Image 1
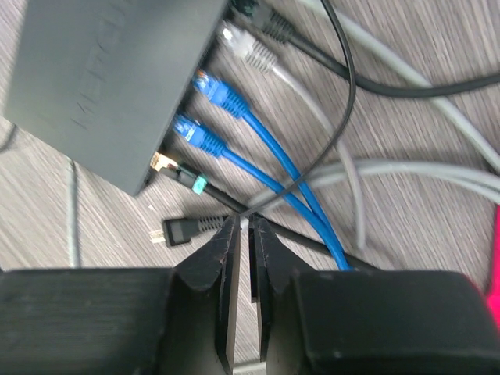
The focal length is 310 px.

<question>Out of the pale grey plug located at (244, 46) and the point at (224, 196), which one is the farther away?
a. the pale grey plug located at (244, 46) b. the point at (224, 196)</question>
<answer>b.</answer>
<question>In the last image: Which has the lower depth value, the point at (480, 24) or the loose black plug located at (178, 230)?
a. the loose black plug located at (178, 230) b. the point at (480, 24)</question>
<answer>b.</answer>
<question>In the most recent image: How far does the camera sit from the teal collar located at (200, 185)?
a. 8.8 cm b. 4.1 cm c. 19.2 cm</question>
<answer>c.</answer>
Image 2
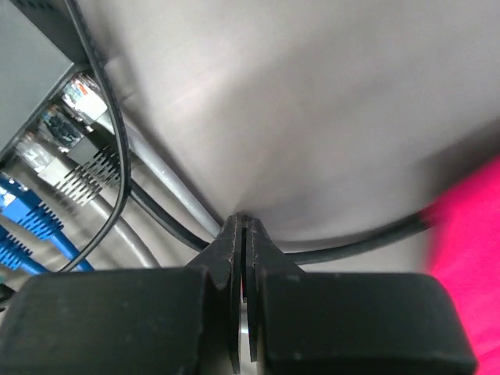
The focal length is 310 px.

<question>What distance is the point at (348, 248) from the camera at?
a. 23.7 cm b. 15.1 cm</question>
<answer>b.</answer>
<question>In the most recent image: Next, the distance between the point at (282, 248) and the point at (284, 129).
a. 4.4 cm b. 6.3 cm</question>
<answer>b.</answer>
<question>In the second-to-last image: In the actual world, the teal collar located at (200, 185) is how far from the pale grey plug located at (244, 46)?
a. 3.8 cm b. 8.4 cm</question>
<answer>b.</answer>
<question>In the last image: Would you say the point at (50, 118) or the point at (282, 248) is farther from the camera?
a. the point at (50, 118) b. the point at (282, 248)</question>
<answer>b.</answer>
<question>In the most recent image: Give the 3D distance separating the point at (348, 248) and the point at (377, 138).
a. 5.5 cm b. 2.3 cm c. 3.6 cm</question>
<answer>a.</answer>
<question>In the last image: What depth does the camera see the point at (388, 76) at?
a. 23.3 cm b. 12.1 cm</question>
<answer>b.</answer>
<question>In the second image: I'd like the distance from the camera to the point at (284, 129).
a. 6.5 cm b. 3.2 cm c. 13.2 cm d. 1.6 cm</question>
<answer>c.</answer>
